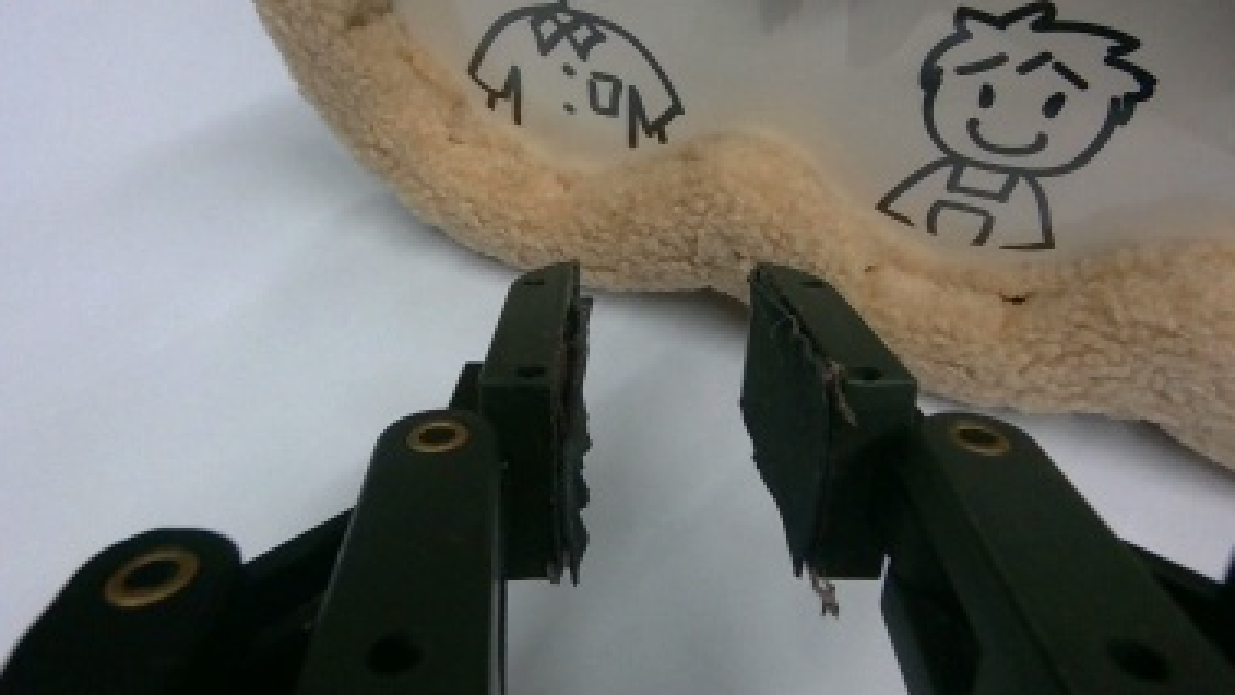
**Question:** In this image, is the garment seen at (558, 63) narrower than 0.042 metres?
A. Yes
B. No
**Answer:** A.

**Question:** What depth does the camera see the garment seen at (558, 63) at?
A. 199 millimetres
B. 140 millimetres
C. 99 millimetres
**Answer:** B.

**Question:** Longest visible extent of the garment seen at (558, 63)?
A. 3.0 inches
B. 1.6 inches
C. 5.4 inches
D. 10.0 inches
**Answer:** B.

